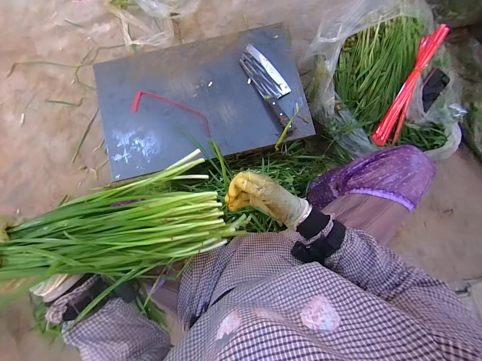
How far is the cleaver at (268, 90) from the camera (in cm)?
61.3
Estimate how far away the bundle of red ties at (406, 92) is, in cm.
68.2
